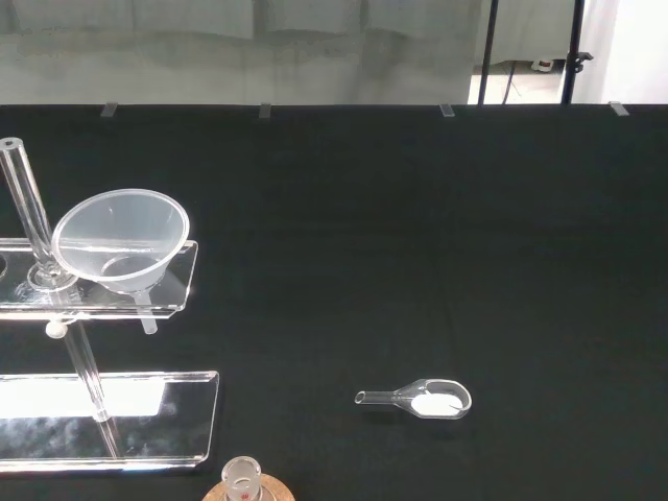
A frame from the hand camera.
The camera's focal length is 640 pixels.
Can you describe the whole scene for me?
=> A black surface fills most of the view, with a clear two-tier stand on the left holding a translucent funnel. A small clear vessel with a narrow neck and white contents lies toward the right, and the top of a glass piece on a round tan base peeks in at the bottom. Behind the black surface are a greyish backdrop and dark poles.
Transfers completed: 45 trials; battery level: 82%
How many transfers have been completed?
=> 45 trials have been completed.
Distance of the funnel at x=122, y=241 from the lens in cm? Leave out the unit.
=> 46.9
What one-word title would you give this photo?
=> Labware
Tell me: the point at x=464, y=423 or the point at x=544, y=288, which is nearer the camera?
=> point at x=464, y=423
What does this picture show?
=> It shows a clear plastic stand holding a translucent funnel, with a small glass scoop-shaped vessel containing something white on a black surface.
